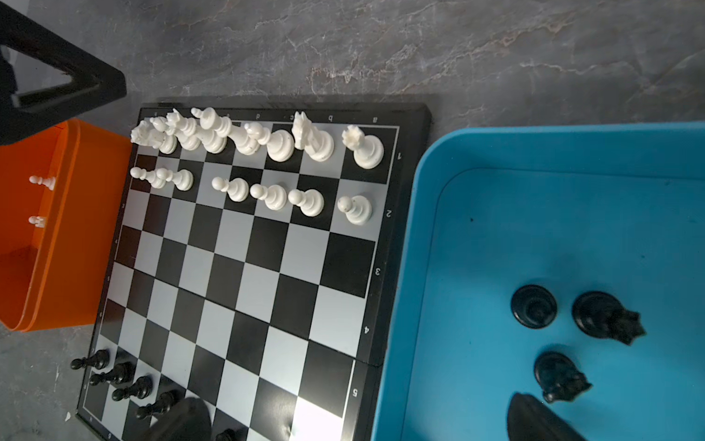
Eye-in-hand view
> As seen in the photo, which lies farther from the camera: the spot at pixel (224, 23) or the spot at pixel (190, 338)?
the spot at pixel (224, 23)
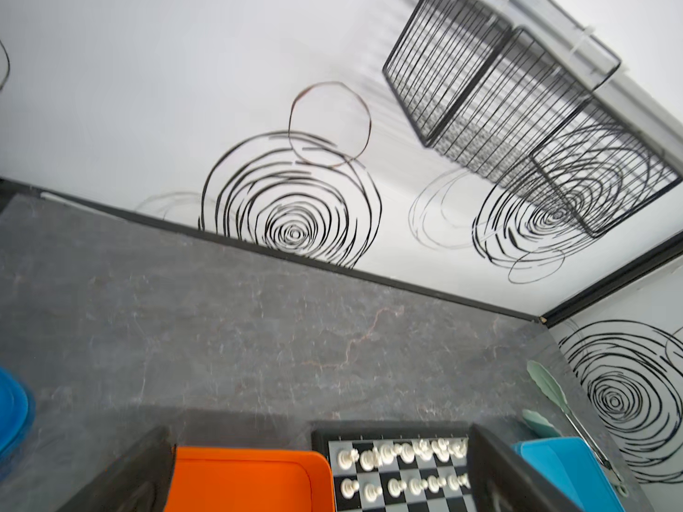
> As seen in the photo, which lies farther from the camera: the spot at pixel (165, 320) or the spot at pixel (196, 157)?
the spot at pixel (196, 157)
